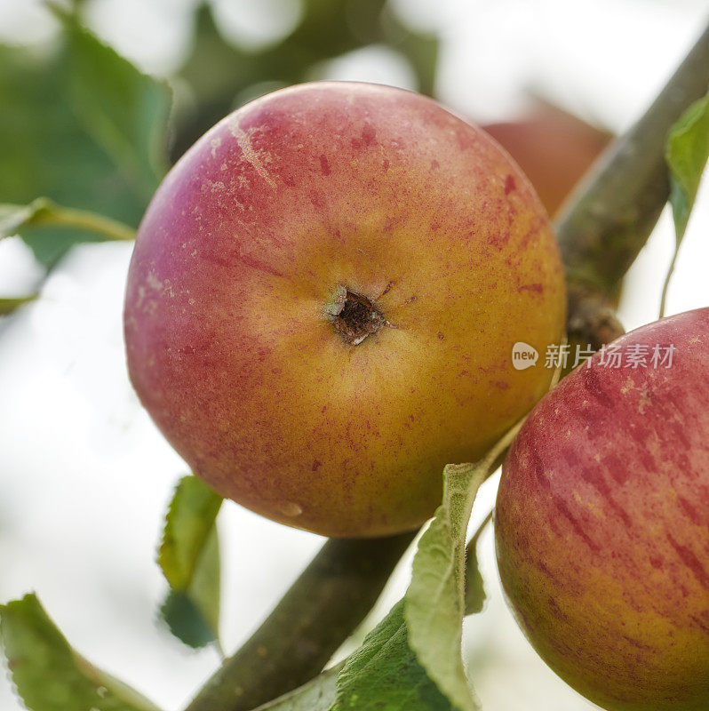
Say the depth of the apple at <341, 303>. I need it in mm. No need to be exact. Format: JSON
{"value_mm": 216}
How long would a straight line from the blurred leaf at <192, 563> to the dried calyx remnant at <354, 315> be? I need it in mm. No need to be exact. Format: JSON
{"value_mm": 77}
What gripper opening do I need for the apple at <341, 303>? I need it in mm. No need to be exact. Format: JSON
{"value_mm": 71}
What's the camera depth reading for the dried calyx remnant at <354, 315>? I need it in mm. No need to be exact. Format: JSON
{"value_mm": 217}
